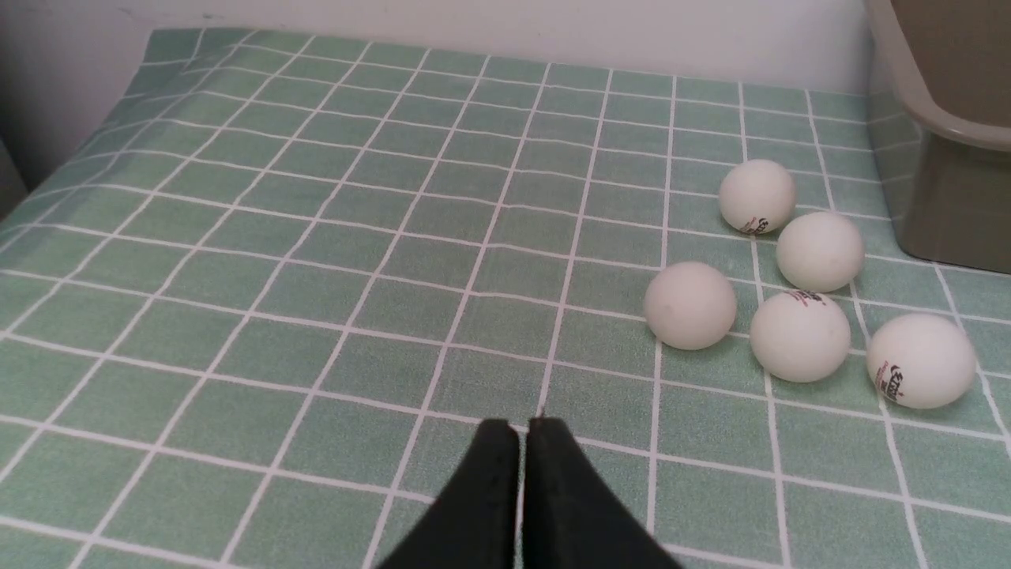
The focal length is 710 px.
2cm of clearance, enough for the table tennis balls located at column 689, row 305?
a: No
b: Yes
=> a: No
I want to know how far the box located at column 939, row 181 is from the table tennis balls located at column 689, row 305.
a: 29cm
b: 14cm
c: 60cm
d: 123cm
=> b: 14cm
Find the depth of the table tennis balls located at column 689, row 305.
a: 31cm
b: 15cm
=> a: 31cm
